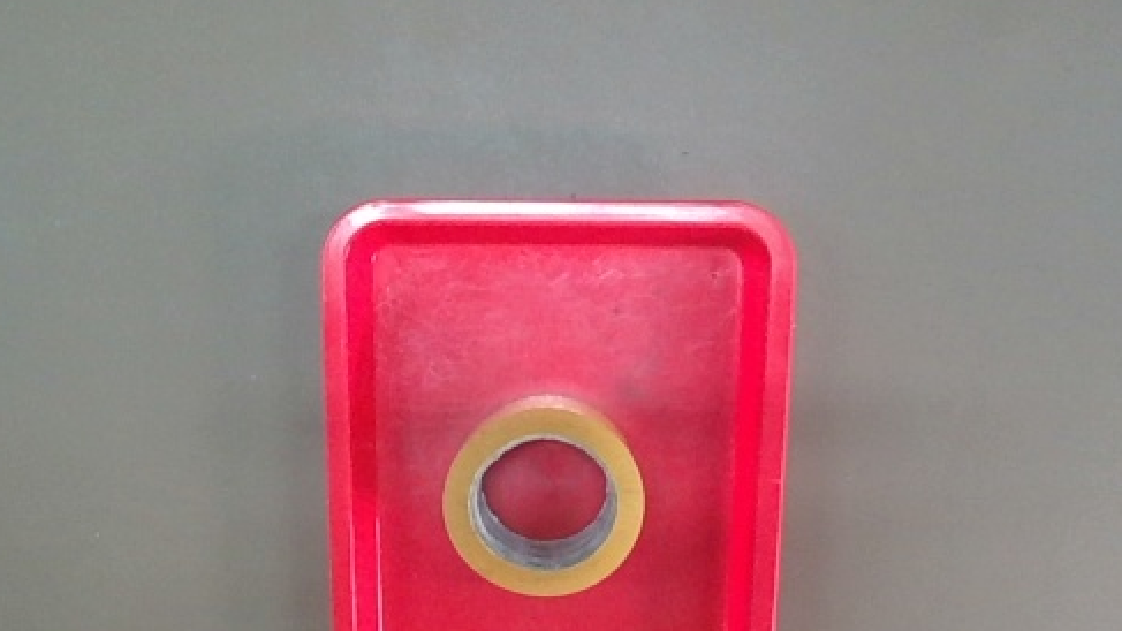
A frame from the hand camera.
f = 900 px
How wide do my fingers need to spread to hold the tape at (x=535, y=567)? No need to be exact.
11 cm
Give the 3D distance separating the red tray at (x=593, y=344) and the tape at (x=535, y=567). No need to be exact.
14 cm
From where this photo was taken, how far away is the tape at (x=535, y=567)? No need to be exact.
51 cm
